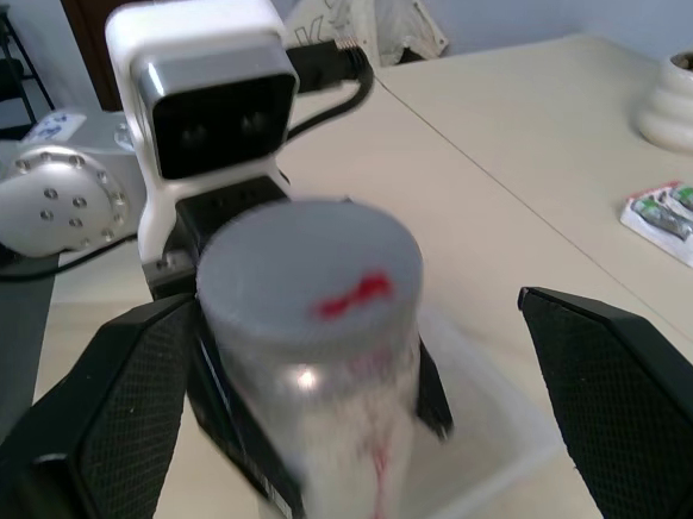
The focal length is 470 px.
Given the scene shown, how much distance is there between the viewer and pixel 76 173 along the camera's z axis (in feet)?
0.67

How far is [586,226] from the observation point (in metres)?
0.41

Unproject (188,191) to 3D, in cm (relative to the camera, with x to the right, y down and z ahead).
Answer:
(-5.5, -2.4, 16.2)

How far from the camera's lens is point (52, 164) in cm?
20.0

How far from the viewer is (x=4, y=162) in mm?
206

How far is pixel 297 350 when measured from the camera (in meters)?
0.09

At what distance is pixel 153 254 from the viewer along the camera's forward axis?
0.575 feet

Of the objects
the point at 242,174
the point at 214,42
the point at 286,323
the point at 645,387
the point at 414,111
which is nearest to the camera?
the point at 645,387

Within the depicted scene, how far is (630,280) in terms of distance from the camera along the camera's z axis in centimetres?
35.9

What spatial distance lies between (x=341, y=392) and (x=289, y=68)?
8.8 cm

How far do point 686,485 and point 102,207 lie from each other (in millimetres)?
228

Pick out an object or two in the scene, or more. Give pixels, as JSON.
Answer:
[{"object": "box", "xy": [476, 436]}]

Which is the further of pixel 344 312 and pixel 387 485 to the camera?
pixel 387 485

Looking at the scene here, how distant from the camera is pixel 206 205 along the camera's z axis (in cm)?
16.0

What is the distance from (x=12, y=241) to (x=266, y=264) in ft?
0.58

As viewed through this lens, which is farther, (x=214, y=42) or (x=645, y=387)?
(x=214, y=42)

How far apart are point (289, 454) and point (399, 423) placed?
2.8 cm

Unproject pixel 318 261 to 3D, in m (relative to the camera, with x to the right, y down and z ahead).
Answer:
(-0.006, 0.000, 0.105)
